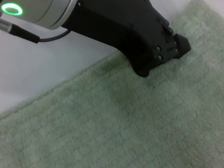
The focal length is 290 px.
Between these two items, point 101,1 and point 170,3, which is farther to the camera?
point 170,3

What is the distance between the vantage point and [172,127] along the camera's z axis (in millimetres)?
261

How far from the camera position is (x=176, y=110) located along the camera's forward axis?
269mm

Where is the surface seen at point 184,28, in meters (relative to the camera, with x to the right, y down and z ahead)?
(0.078, -0.060, 0.316)

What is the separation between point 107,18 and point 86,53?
8.6 centimetres

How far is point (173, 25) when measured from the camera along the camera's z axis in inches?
12.53

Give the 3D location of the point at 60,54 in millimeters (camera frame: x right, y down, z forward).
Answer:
(-55, -31, 308)

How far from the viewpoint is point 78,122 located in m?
0.266

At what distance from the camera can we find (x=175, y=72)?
28.8cm

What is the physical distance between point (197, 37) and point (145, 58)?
83 mm

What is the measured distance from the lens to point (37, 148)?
0.257 m

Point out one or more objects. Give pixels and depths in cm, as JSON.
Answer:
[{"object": "cloth", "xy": [119, 152], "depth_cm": 25.2}]

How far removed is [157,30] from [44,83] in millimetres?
123

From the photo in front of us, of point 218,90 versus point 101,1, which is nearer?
point 101,1

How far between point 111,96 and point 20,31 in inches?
4.00

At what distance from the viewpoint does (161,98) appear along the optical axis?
275 mm

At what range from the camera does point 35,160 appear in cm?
25.2

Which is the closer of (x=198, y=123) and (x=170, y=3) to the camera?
(x=198, y=123)
